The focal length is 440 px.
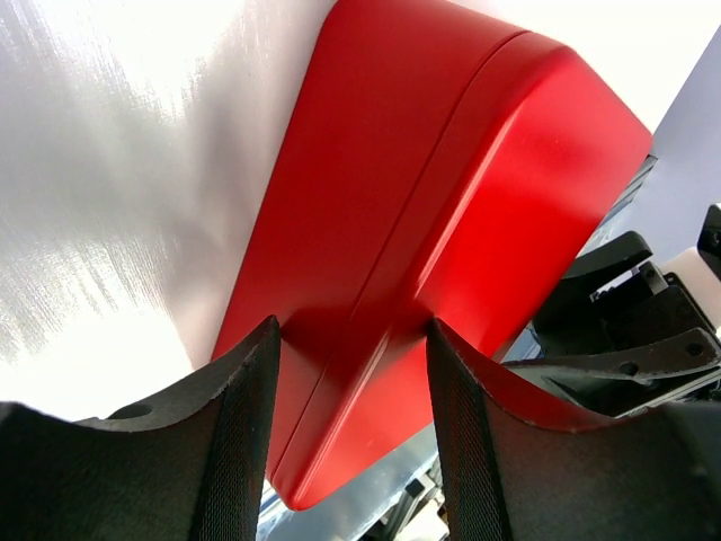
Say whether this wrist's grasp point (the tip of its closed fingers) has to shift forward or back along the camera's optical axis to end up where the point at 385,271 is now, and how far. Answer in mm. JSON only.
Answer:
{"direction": "back", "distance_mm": 29}

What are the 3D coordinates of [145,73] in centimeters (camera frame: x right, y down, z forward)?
(-5.0, -4.6, 10.1)

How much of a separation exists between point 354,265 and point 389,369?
0.126ft

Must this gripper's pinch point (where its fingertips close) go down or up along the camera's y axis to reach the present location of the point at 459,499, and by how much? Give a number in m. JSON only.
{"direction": "down", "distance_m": 0.027}

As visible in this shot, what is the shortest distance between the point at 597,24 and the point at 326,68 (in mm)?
202

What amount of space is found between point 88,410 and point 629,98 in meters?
0.434

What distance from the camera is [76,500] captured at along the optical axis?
0.042m

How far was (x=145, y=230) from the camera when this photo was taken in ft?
0.412

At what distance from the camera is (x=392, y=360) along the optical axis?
0.455 feet

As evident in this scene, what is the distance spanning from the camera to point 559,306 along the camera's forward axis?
12.65 inches

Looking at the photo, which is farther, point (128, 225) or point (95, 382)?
point (95, 382)

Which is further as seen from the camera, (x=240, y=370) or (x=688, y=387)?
(x=688, y=387)

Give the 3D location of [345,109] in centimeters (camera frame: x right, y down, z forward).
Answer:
(-0.5, -4.5, 12.3)

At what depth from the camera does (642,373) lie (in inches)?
9.20

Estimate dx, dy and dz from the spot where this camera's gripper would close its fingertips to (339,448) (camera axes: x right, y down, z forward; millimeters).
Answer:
(-4, 44, 7)

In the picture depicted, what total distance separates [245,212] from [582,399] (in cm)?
22.8

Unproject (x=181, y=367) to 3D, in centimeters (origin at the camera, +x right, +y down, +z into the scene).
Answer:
(-7.1, 3.7, 17.4)

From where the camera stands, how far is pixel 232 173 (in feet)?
0.442

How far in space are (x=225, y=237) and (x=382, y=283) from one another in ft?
0.196

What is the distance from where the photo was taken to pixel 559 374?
25.2 centimetres

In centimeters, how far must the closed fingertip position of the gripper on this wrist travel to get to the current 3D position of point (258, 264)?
3.9

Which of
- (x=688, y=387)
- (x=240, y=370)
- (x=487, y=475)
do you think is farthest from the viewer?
(x=688, y=387)

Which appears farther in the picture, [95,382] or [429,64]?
[95,382]

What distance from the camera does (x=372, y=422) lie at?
0.164 m

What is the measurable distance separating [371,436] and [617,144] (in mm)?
148

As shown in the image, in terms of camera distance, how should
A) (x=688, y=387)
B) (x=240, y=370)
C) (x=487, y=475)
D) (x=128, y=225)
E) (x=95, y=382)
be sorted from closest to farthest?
1. (x=487, y=475)
2. (x=240, y=370)
3. (x=128, y=225)
4. (x=95, y=382)
5. (x=688, y=387)

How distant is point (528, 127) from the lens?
109 mm
